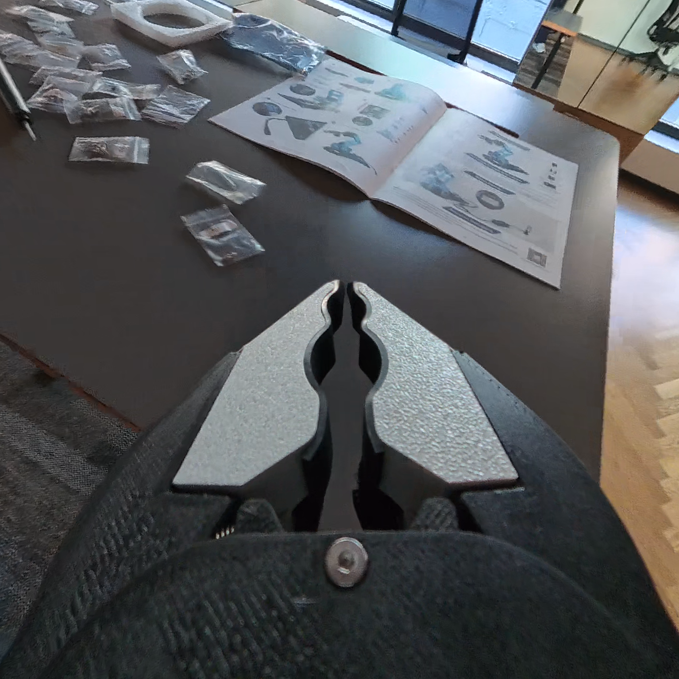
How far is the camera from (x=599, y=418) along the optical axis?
26.6 centimetres

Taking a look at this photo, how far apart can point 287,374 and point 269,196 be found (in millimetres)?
292

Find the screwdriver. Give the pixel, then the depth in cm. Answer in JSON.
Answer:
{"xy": [3, 82], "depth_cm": 33.8}

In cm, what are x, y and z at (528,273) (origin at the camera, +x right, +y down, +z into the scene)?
(18.6, -6.6, 34.0)

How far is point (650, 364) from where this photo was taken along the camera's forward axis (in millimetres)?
1735

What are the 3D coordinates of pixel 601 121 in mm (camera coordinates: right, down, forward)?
(1793, -1495, 2265)

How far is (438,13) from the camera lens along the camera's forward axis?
1.902m

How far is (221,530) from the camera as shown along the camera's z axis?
0.062 metres

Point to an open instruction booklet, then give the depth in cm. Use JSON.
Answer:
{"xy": [406, 160], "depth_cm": 40.9}

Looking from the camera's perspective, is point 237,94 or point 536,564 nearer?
point 536,564

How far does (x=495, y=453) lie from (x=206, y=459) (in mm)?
56

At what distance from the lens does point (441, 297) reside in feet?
0.999

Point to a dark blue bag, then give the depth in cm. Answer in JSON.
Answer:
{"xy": [272, 43], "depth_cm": 49.0}

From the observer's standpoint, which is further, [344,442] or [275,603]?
[344,442]

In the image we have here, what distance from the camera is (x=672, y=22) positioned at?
1.810 meters

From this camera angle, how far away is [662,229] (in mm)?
2452

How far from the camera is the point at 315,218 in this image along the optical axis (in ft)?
1.084

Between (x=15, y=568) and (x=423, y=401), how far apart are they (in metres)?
1.363

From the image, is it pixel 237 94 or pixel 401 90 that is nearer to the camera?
pixel 237 94
